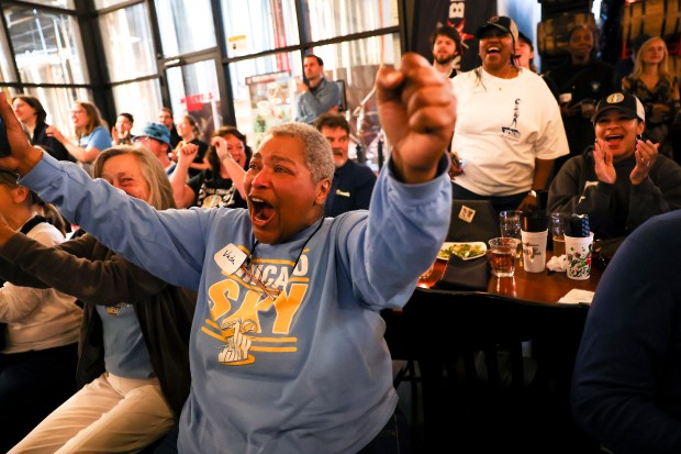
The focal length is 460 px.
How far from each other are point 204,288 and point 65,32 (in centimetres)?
832

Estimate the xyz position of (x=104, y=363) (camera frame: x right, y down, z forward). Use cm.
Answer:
(-83, 48, 163)

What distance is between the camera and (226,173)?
332cm

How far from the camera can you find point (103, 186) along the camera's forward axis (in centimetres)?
132

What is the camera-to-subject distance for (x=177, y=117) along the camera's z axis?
741 centimetres

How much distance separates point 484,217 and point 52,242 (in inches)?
75.7

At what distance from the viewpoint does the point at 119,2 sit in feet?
24.6

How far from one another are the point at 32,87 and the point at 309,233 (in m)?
7.62

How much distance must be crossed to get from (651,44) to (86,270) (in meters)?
4.03

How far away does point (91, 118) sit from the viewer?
4.36 m

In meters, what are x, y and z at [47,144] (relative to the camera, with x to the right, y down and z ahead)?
(-2.79, -0.78, 4.41)

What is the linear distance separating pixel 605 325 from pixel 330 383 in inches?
23.1

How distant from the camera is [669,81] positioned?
351 cm

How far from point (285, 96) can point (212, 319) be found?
5.57 m

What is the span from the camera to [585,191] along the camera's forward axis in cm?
212

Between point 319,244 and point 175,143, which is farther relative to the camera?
point 175,143

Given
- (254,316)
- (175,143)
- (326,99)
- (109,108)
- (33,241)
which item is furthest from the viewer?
(109,108)

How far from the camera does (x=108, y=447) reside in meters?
1.34

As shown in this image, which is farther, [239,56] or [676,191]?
[239,56]

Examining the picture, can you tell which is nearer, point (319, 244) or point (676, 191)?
point (319, 244)

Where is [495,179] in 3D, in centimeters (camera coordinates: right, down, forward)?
(97, -29, 289)

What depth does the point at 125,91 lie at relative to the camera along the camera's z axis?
7918 mm

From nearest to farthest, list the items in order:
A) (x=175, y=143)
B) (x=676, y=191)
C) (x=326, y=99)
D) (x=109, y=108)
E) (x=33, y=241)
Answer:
(x=33, y=241)
(x=676, y=191)
(x=326, y=99)
(x=175, y=143)
(x=109, y=108)
